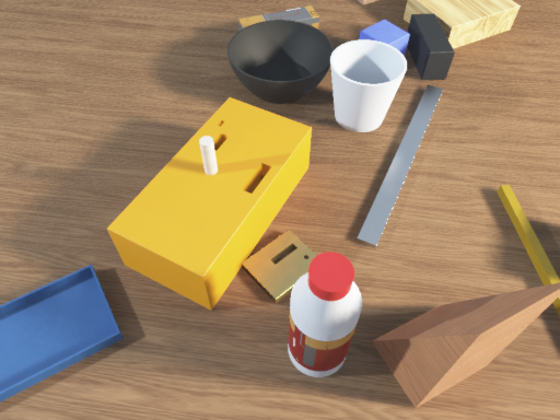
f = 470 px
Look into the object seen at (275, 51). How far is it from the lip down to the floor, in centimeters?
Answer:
4.8
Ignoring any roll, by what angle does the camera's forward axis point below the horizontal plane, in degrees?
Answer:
53
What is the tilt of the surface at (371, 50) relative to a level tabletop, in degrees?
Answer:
80
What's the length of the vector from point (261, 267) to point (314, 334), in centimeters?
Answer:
13.4
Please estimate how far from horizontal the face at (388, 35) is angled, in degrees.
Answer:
0
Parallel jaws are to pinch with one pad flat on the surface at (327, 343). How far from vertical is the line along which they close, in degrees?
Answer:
90
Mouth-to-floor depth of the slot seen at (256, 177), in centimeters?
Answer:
1.8
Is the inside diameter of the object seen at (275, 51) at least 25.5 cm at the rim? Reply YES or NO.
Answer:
NO
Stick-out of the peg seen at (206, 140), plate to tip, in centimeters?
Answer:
4.0
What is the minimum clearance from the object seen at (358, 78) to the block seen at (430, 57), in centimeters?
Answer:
7.9
